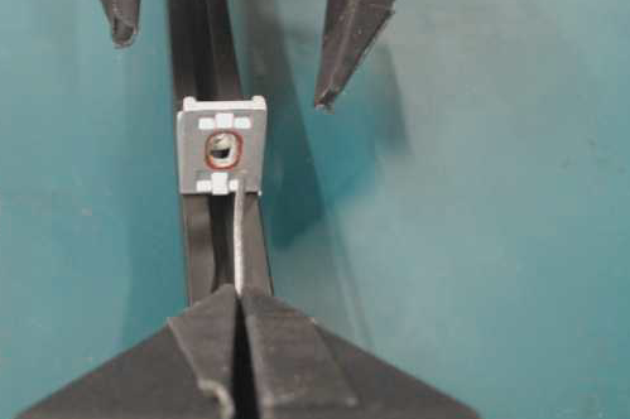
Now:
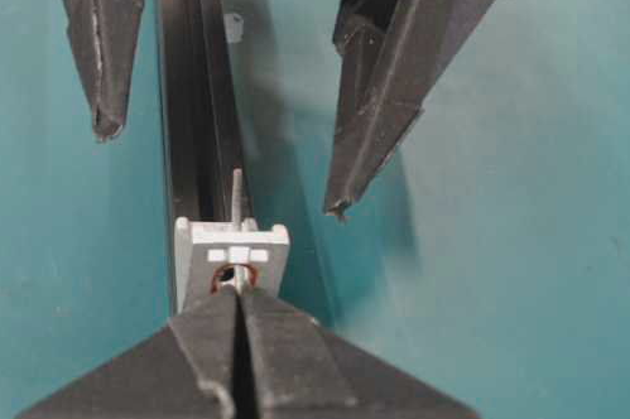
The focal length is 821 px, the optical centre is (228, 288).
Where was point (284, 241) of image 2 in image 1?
[262, 107]
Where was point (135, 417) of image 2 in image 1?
on the gripper
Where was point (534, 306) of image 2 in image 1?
[516, 186]
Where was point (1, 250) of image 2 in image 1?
[32, 165]
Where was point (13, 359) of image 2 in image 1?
[46, 251]
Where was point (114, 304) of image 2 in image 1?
[132, 203]
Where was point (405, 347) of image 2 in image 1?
[395, 226]
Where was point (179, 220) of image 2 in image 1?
[179, 111]
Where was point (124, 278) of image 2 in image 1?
[140, 182]
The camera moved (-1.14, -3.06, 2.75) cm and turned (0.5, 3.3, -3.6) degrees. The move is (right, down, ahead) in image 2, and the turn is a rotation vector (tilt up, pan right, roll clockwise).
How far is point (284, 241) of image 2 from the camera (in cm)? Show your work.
In image 1: (262, 107)
Lens distortion: small
With the camera's turn undone = (262, 107) rotated by (-0.5, -3.3, 3.6) degrees = (226, 116)
Parallax in y = 116 - 241 = -125 px
Pixels from centre = 116 - 288 = -172 px
Depth = (focal length × move down - pixels from centre × move ahead) / parallax = (821 × (-3.06) - (-172) × 2.75) / (-125) = (-2512.26 - (-473)) / (-125) = -2039.26 / (-125) = 16.3 cm
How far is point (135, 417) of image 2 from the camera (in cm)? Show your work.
In image 1: it moves with the camera, so can't triangulate
Depth ≈ 9.2 cm
